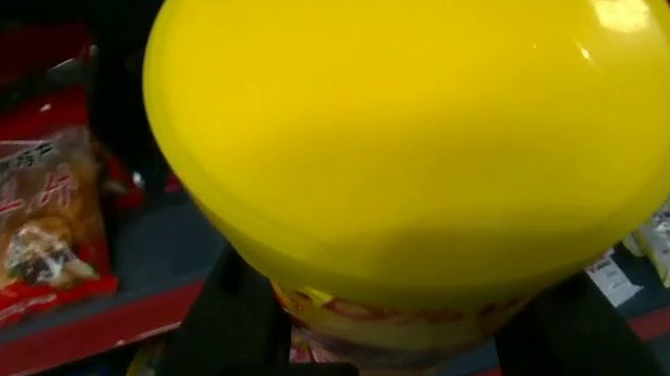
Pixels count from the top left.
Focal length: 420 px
**how far between pixel (49, 362) and pixel (12, 66)
Measure in cm. Roughly is fine.**
39 centimeters

**Does the camera see pixel (49, 362) at a greater distance than pixel (72, 30)?**
No

**Going by depth from the camera, is pixel (12, 66) the nearer one relative to pixel (129, 314)?**
No

**I'd like the distance from the camera to pixel (58, 37). Measure in cm. Roughly is fine.**
57 centimeters

